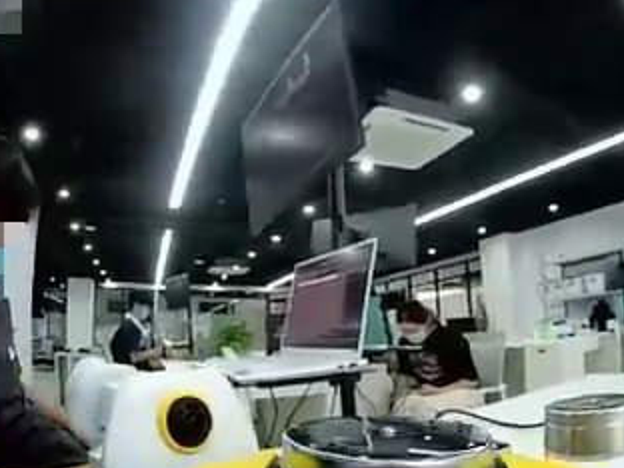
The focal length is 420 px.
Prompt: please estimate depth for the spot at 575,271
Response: 504cm

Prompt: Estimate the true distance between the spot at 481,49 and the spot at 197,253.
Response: 465cm

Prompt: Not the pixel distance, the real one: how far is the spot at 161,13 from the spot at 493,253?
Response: 513cm

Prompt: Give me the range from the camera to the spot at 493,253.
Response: 563cm

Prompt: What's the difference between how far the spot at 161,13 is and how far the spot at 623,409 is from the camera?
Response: 229cm

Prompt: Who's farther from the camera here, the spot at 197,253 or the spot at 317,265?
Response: the spot at 197,253

